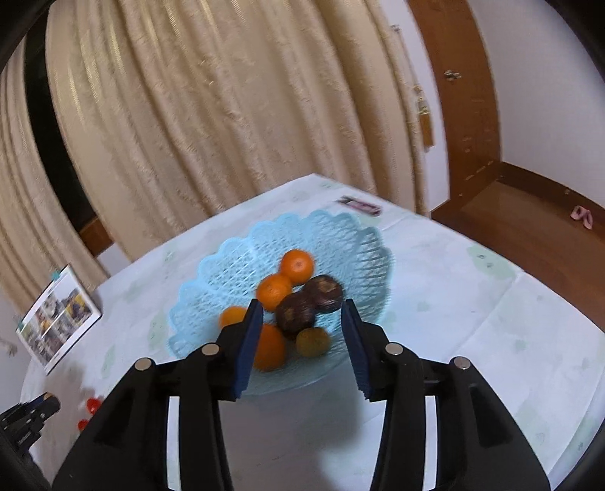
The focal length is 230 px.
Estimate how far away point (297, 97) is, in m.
0.61
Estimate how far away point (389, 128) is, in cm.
72.1
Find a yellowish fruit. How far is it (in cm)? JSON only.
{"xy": [312, 342], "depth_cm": 16.4}
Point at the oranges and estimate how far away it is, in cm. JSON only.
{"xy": [274, 291], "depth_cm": 21.4}
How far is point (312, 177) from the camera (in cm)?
53.2
